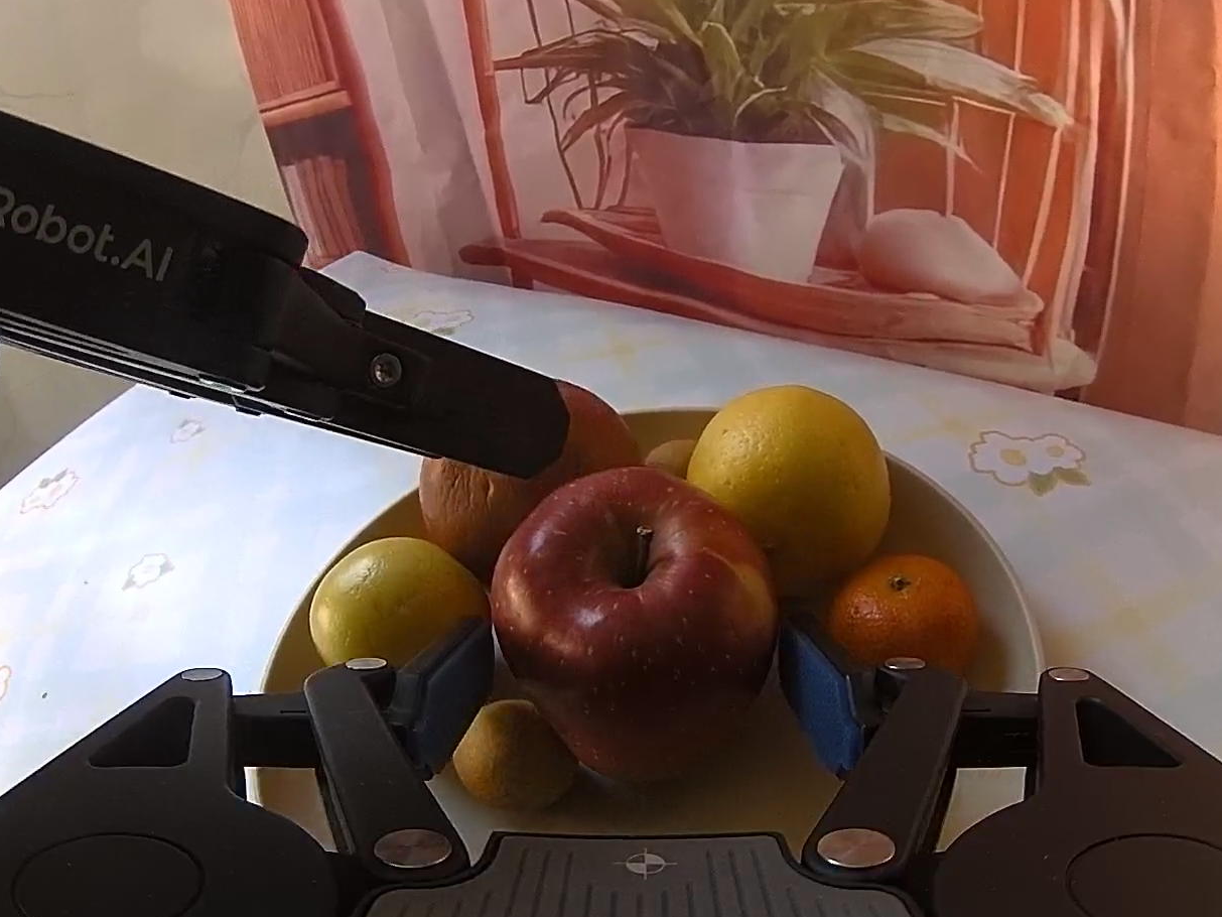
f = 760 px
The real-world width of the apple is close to 5 centimeters.
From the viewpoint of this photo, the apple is 12 centimeters away.
